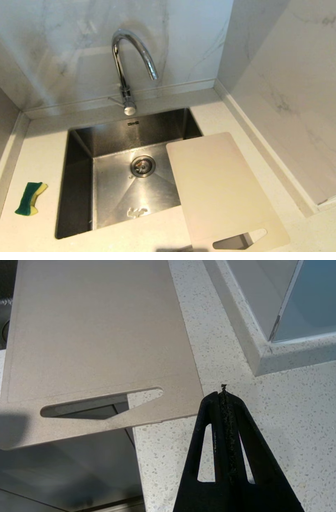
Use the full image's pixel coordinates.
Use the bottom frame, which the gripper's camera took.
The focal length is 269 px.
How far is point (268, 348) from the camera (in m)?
0.337
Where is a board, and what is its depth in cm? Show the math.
Position in the image: (95, 339)
Endpoints: (6, 355), (193, 355)
Size in the image = 193 - 6 = 187 px
Physical size: about 26.6 cm
Distance from the camera = focal length * physical size / size in the image = 269 * 26.6 / 187 = 38.3 cm
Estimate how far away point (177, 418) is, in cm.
33.9
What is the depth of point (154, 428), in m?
0.334
